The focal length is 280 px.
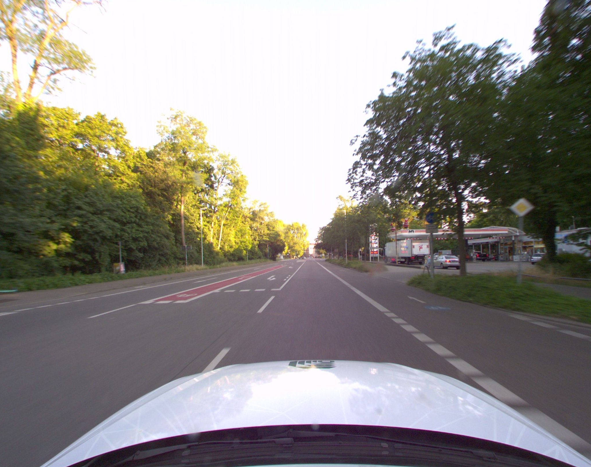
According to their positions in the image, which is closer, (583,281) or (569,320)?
(569,320)

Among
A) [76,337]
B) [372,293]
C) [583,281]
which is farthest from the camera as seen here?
[583,281]

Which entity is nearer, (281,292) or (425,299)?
(425,299)

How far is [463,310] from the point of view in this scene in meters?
7.29

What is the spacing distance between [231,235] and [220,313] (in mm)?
52339

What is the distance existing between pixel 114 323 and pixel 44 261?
15.3 metres

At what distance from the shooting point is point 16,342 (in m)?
5.57

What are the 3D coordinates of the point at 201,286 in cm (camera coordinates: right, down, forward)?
(-525, 296, 1580)

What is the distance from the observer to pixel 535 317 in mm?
6297

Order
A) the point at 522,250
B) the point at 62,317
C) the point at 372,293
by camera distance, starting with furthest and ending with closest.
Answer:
the point at 522,250
the point at 372,293
the point at 62,317

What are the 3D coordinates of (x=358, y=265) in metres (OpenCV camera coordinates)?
(7.24, 3.59, 31.46)

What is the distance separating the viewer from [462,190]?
10.9 metres

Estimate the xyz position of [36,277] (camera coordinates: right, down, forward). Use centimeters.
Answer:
(-1564, 267, 1751)

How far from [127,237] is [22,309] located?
1460 centimetres

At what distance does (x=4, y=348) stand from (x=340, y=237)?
37.6 metres

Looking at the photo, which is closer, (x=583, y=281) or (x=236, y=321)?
(x=236, y=321)

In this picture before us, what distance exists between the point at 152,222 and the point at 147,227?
77cm

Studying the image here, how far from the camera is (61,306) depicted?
1044cm

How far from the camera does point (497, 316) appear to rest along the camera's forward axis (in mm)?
6503

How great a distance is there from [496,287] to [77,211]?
24074 mm

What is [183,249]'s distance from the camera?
36252mm

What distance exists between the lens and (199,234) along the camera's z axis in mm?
47720

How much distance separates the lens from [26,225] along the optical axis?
14.8 m
